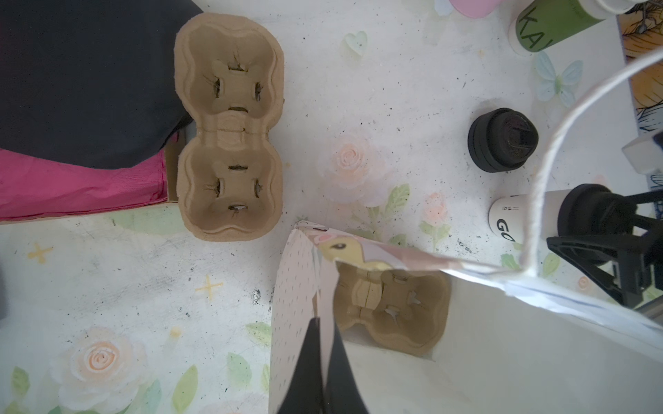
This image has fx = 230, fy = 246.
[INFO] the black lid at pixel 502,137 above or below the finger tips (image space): Above
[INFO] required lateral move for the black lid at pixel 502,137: Right
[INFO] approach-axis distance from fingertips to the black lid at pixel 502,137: 27.1 cm
